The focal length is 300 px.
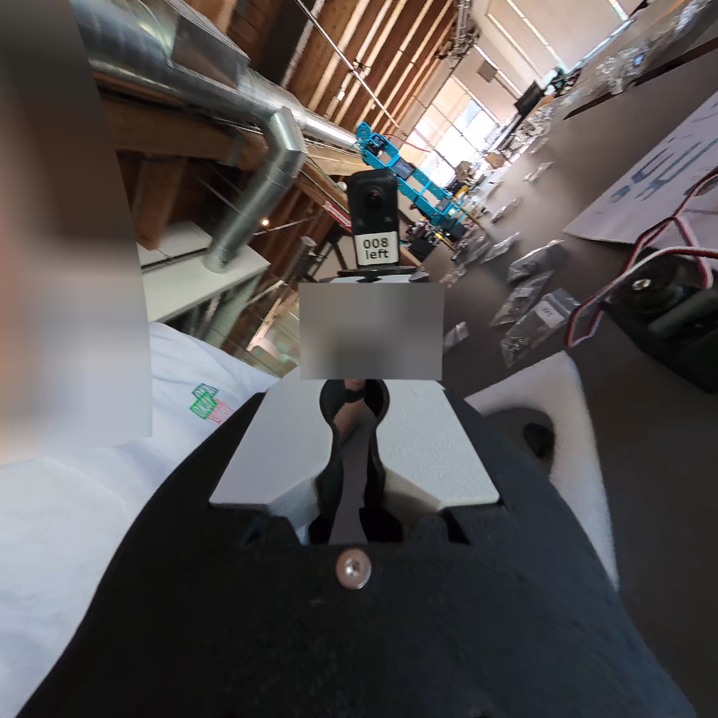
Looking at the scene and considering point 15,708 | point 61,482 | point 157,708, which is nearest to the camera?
point 157,708

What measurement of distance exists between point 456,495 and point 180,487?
6.1 centimetres

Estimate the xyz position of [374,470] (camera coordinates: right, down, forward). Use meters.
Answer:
(0.004, 0.027, 0.073)

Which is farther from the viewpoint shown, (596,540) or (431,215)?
(431,215)

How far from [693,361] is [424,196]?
703 millimetres

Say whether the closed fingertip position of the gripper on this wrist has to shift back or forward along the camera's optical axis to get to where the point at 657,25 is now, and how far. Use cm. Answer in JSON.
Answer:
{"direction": "forward", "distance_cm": 38.2}

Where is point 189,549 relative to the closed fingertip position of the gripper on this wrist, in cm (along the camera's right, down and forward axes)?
(-3.0, 4.9, -9.7)

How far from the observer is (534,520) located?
61 millimetres

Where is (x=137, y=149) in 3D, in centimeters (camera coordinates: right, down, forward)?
(-149.0, -141.4, 202.9)

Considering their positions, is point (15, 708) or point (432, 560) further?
point (15, 708)

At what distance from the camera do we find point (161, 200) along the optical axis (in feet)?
9.803

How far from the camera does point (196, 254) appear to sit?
143.09 inches

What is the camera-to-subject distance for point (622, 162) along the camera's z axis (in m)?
0.301

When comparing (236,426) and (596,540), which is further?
(596,540)

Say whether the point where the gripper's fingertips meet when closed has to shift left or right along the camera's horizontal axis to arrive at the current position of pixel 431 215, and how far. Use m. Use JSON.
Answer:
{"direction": "right", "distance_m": 0.161}

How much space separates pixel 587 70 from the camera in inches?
111.15

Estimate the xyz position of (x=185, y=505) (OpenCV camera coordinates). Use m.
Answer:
(-0.037, 0.031, 0.064)

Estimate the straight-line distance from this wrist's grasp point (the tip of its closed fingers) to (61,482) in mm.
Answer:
245

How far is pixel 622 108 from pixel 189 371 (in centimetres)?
65.6

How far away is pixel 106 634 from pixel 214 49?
2761 mm

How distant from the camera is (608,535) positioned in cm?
10.7

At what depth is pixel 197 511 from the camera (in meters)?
0.063

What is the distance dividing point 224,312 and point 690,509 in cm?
518.4

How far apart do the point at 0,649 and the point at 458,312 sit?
18.23 inches

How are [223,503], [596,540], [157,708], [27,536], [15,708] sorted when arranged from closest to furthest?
[157,708], [223,503], [596,540], [15,708], [27,536]

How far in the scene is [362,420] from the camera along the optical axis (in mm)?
428

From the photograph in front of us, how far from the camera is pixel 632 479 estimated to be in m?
0.116
